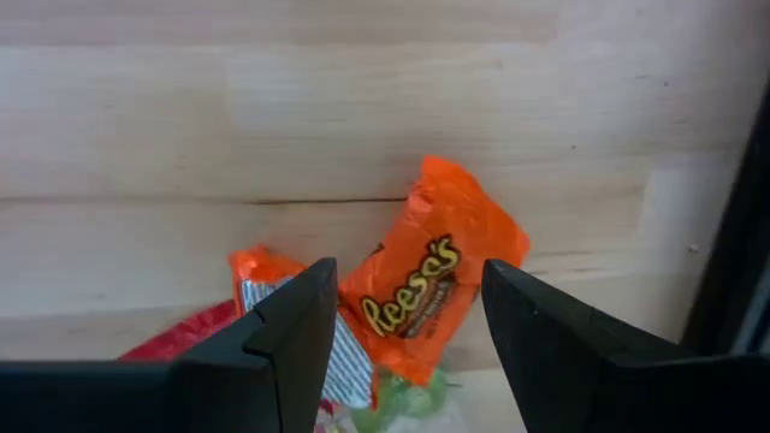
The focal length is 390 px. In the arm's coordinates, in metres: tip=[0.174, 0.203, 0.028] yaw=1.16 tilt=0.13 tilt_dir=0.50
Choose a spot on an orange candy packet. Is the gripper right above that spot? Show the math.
Orange candy packet: pixel (410, 290)
Spot straight below the gripper: (413, 259)
Error right in the picture ≈ -0.001 m
Error up in the picture ≈ -0.010 m
Picture right, in the arm's axes = (cos(yaw), sin(yaw)) = (cos(1.16), sin(1.16)) = (0.399, 0.917)
Picture up, in the arm's axes = (-sin(yaw), cos(yaw)) = (-0.917, 0.399)
Move = error right · picture right + error up · picture up = -0.001 · (0.399, 0.917) + (-0.010) · (-0.917, 0.399) = (0.009, -0.005) m
Goal = tip + move = (0.174, 0.203) + (0.009, -0.005) = (0.183, 0.198) m
Distance to move = √(0.009² + (-0.005)²) = 0.010 m
Lined up (within 0.02 m)? 0.010 < 0.02, so yes
